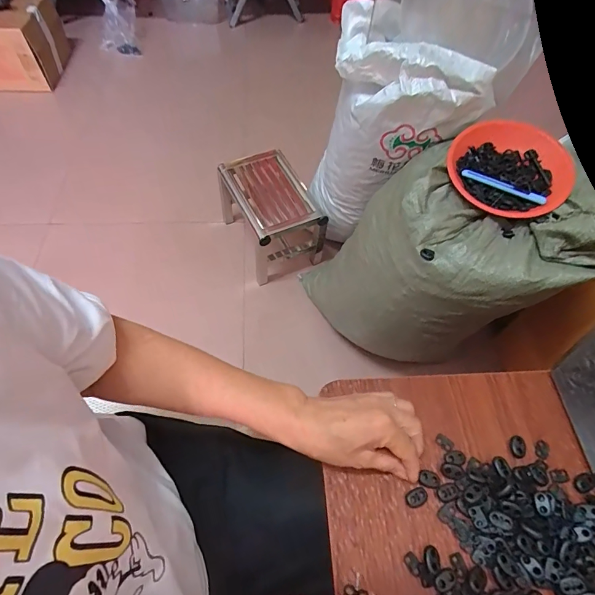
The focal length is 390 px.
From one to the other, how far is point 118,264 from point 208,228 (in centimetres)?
36.6

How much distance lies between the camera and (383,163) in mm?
781

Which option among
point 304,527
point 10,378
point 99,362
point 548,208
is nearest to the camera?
point 10,378

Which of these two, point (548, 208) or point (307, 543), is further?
point (548, 208)

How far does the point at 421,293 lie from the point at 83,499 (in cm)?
56.1

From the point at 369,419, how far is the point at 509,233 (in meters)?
0.449

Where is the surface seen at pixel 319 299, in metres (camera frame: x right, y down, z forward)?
(0.061, 0.004, 1.048)

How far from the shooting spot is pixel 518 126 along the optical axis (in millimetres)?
685

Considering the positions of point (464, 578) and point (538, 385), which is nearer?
point (464, 578)

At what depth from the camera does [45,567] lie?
205mm

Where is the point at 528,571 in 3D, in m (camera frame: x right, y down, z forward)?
(0.204, 0.242, 0.341)

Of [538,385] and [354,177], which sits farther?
[354,177]

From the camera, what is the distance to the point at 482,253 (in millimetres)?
598

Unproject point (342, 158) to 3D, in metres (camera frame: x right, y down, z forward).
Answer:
(0.102, -0.312, 0.871)

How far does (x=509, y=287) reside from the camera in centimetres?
58.4

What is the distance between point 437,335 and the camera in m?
0.766

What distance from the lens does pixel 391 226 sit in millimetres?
678

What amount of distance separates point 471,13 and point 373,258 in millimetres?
553

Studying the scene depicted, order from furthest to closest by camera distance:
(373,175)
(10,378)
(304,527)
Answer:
(373,175), (304,527), (10,378)

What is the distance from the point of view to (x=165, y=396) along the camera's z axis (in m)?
0.362

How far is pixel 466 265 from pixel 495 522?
0.364 metres

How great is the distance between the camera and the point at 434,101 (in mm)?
654

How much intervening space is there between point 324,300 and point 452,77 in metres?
0.559
